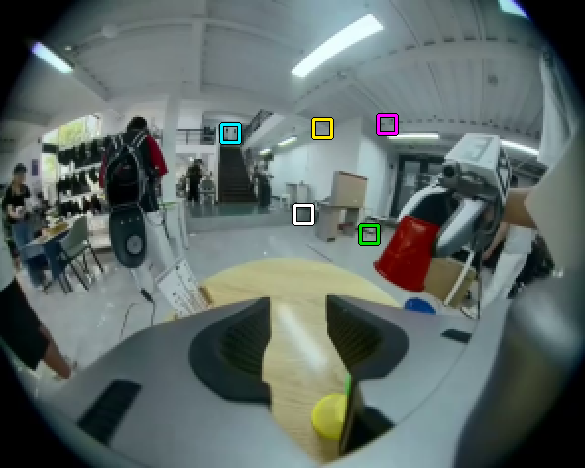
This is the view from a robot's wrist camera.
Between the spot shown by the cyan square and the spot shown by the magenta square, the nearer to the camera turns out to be the spot shown by the magenta square.
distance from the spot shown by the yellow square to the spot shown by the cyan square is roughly 368 centimeters
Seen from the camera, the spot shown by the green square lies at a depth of 331 centimeters.
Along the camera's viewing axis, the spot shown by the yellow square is 320 centimeters out.
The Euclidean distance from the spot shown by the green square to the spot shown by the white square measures 182 centimeters.
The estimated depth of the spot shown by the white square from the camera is 374 centimeters.
